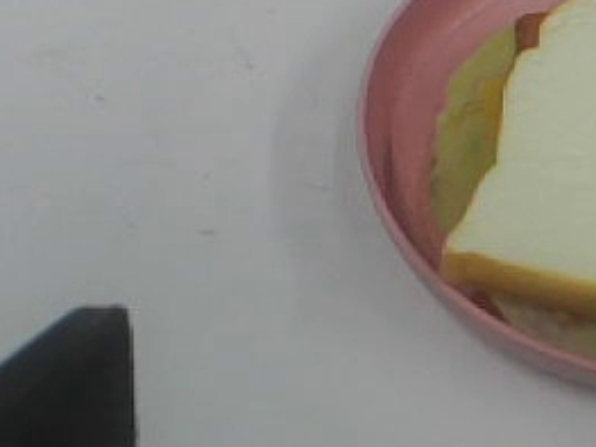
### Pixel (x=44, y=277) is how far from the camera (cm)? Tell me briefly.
Estimated at 42.9 centimetres.

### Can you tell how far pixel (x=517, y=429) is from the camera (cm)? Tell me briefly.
Somewhere near 37.3 centimetres.

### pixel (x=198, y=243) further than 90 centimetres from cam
nope

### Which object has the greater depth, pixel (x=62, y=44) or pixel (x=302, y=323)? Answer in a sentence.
That would be pixel (x=62, y=44).

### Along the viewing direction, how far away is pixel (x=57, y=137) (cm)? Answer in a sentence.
It's about 46.5 centimetres away.

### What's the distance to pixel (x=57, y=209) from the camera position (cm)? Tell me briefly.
Somewhere near 44.6 centimetres.

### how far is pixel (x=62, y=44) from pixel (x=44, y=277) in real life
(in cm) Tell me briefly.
Just about 11.3 centimetres.

